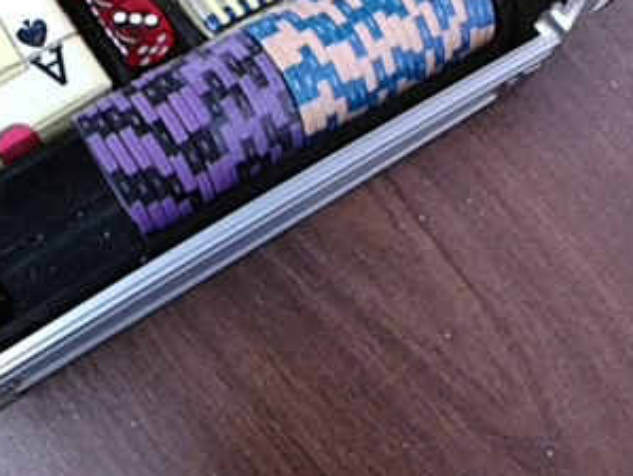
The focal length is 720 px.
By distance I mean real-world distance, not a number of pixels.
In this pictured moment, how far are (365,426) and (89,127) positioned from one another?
0.110 metres

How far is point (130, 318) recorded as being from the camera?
18.6cm

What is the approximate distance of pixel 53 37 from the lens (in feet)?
0.642

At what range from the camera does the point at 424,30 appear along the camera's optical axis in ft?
0.627

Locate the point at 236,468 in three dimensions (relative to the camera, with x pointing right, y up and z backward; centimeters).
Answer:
(-2.2, -6.4, -19.2)

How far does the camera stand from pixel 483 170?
0.741 feet

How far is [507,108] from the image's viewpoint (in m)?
0.233

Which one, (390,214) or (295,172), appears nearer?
(295,172)

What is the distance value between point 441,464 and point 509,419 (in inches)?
0.97

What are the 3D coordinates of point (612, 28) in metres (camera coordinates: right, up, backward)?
(0.113, 0.079, -0.250)

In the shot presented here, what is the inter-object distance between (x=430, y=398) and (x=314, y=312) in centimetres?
4.2

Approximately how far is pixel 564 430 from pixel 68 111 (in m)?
0.172

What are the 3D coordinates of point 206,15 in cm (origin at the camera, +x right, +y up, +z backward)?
(-3.1, 6.5, -20.3)

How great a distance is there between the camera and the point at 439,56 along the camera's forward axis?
197 millimetres

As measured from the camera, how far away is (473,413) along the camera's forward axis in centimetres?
20.3

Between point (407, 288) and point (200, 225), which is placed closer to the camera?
point (200, 225)

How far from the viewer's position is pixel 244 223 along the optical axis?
0.178 metres

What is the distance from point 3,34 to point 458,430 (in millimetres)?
177

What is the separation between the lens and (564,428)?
0.670ft

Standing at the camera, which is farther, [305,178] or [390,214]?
[390,214]

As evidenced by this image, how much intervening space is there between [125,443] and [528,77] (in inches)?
6.94
